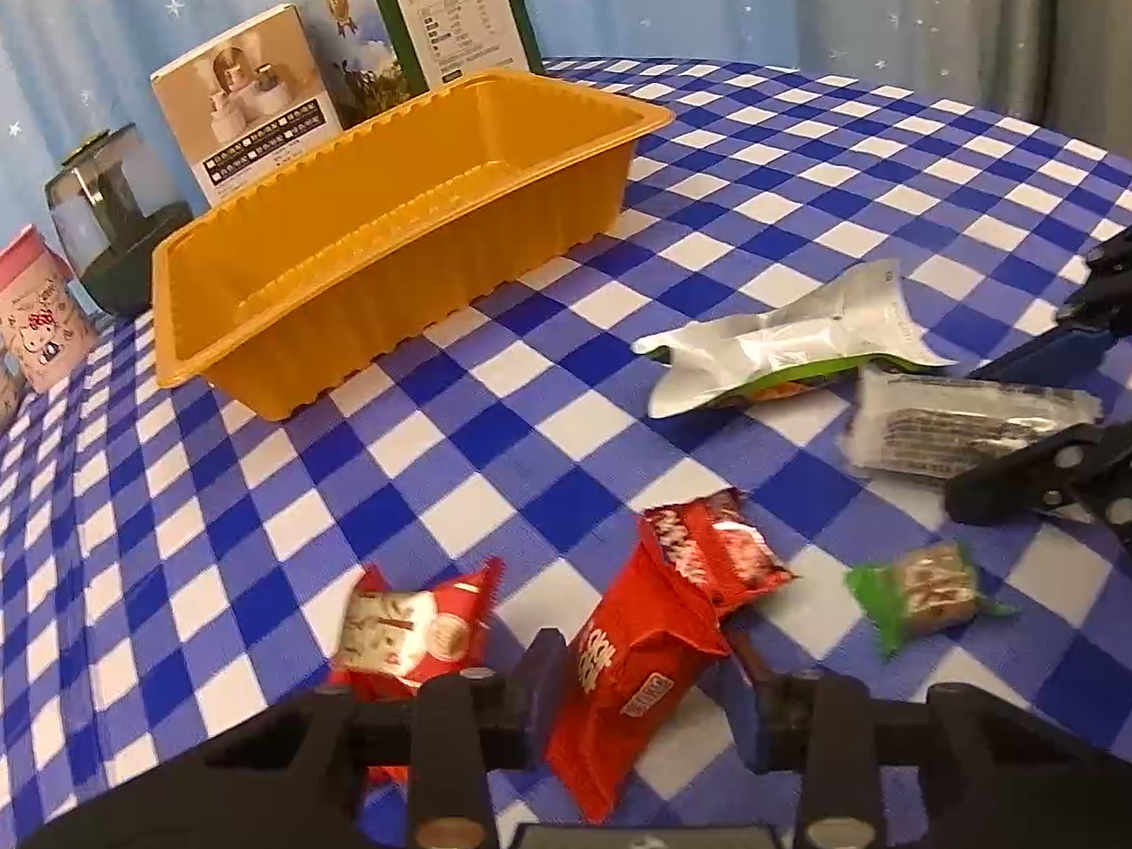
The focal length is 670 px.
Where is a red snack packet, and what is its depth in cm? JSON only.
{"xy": [652, 633], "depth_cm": 14.2}
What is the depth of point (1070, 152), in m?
0.343
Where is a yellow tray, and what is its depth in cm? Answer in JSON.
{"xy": [429, 170], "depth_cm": 41.4}
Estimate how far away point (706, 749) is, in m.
0.163
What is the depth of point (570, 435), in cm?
24.7
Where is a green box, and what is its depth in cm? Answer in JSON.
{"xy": [419, 5], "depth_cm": 38.9}
